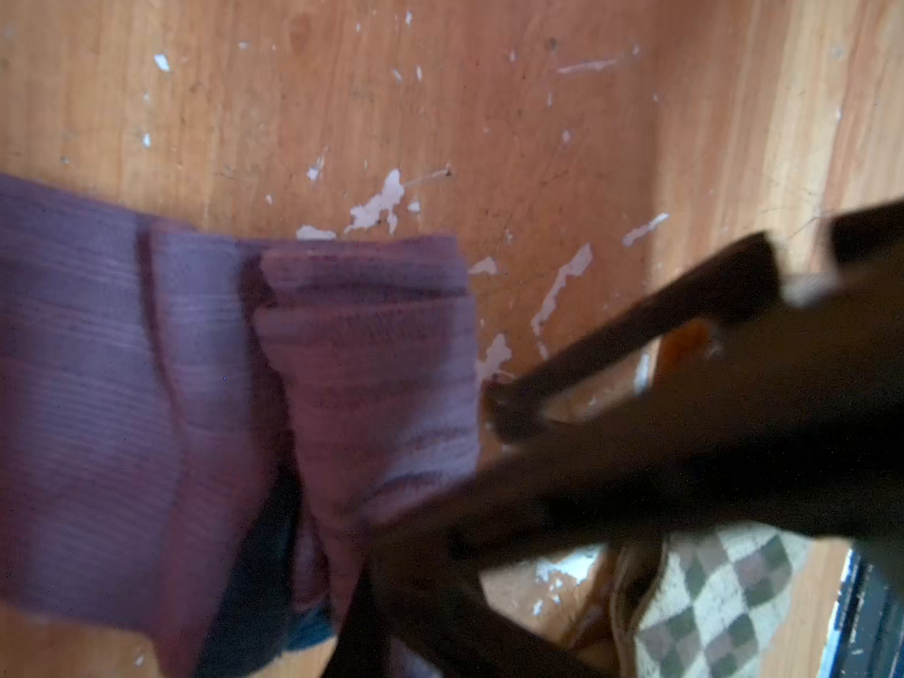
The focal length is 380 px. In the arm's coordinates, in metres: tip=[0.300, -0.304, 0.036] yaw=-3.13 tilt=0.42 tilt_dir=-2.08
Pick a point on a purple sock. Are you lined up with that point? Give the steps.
Purple sock: at (37, 382)
Spot straight below the gripper: (395, 504)
Gap right in the image ≈ -0.084 m
Gap up in the image ≈ 0.039 m
Image right, in the arm's axes = (cos(yaw), sin(yaw)) = (cos(-3.13), sin(-3.13)) = (-1.000, -0.012)
Image up, in the arm's axes = (-sin(yaw), cos(yaw)) = (0.012, -1.000)
Move = gap right × image right + gap up × image up = -0.084 × (-1.000, -0.012) + 0.039 × (0.012, -1.000) = (0.084, -0.038) m
Target = tip + move = (0.300, -0.304) + (0.084, -0.038) = (0.384, -0.342) m
Distance to move = √(0.084² + (-0.038)²) = 0.092 m
Lined up (within 0.02 m)? 0.092 ≥ 0.02, so no
